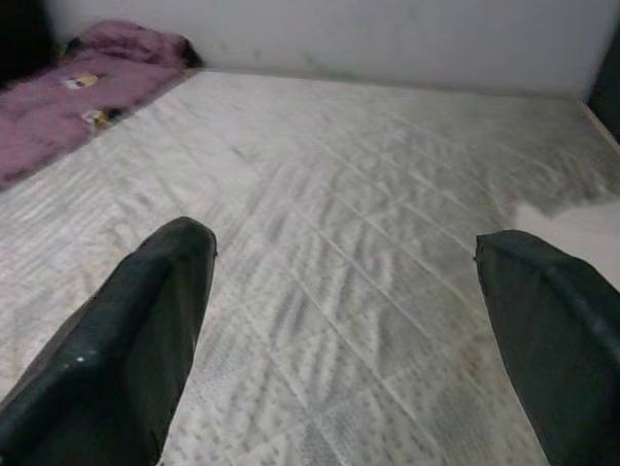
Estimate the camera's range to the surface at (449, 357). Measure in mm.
542mm
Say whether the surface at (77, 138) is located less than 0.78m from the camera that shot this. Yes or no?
no
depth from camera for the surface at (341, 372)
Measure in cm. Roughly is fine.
52cm
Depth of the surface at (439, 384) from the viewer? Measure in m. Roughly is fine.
0.51m
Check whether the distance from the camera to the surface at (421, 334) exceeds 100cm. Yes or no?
no
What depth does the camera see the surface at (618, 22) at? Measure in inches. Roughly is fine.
42in
